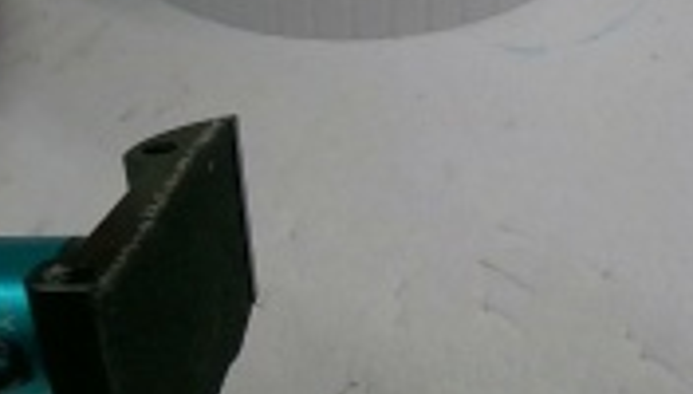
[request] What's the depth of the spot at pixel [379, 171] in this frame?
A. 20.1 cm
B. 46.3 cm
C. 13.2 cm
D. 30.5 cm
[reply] A. 20.1 cm
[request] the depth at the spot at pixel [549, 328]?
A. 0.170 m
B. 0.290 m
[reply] A. 0.170 m
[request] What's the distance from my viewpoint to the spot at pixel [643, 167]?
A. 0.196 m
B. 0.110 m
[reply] A. 0.196 m
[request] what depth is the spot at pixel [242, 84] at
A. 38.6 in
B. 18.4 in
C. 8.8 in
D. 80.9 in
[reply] C. 8.8 in
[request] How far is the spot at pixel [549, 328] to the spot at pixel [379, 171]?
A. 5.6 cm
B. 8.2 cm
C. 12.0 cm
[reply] A. 5.6 cm
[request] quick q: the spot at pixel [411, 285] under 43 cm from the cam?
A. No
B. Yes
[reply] B. Yes
